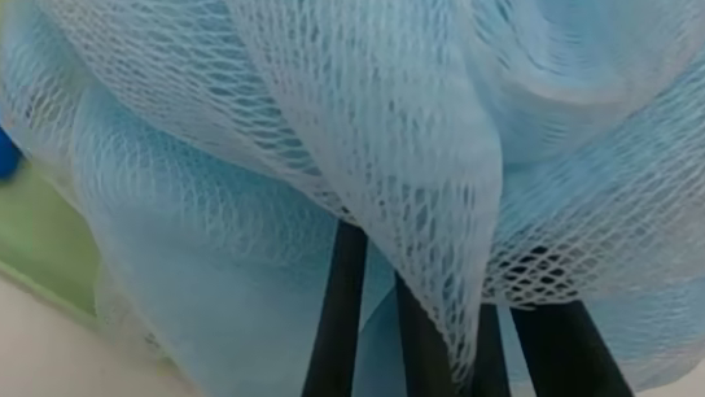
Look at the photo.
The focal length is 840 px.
The distance from the camera to the fluffy light-blue pouf at <442, 38> is 10.9 cm.
From the viewpoint of this photo, the surface at <451, 228> is 11.6 cm away.
In camera coordinates, the surface at <449, 33> has a depth of 10.9 cm.
The surface at <450, 162> sits 11.2 cm from the camera.
Between the surface at <474, 210> and the surface at <83, 385>, the one more in the foreground is the surface at <474, 210>.
